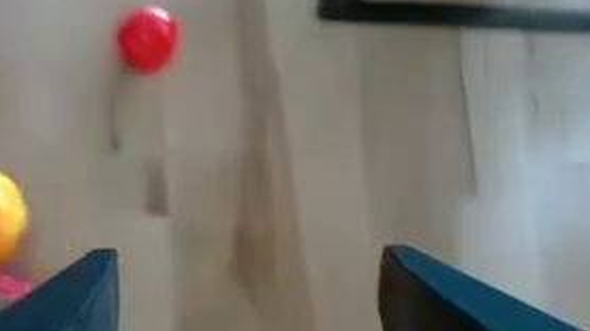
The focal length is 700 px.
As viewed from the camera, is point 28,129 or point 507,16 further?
point 507,16

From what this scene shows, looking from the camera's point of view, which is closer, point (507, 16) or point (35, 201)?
point (35, 201)

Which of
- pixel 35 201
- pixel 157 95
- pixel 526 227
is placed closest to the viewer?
pixel 35 201

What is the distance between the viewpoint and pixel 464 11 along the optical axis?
337 mm

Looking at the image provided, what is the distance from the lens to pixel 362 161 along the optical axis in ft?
1.005

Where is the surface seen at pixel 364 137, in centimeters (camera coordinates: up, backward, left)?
(1.2, -30.8, -2.9)

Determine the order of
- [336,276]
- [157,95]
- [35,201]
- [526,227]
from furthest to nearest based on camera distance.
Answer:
[526,227]
[336,276]
[157,95]
[35,201]

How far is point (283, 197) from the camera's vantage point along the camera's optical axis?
0.948 ft

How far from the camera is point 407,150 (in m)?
0.316

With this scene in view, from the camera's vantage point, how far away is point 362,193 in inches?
12.00

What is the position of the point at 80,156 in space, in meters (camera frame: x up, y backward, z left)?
(0.003, -0.255, 0.081)

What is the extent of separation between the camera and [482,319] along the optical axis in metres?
0.082

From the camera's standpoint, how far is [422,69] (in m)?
0.324

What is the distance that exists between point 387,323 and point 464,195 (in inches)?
9.07

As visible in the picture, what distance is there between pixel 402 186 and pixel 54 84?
0.505ft

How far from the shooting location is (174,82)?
0.897ft

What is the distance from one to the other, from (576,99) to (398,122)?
0.334 feet

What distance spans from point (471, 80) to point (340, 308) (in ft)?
0.403

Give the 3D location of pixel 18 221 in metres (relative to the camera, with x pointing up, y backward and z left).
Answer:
(-0.018, -0.222, 0.092)

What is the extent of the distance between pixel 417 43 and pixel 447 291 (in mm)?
247

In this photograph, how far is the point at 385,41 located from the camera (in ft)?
1.040

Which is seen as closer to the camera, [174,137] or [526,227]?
[174,137]

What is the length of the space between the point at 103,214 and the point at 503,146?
18.8cm
